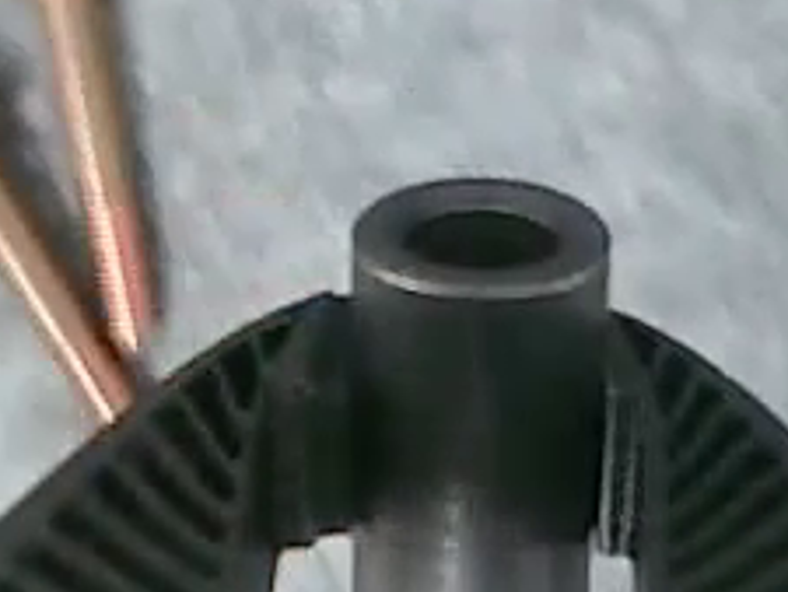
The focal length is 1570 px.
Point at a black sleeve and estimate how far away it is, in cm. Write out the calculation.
Position in the image: (481, 460)
Opposite edges: (379, 443), (607, 443)
Apparent span = 607 - 379 = 228 px
True span ≈ 1.8 cm
Depth = focal length · true span / apparent span = 1570 · 1.8 / 228 = 12.4 cm
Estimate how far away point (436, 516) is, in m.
0.123
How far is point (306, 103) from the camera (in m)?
0.262
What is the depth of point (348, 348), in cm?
12.6
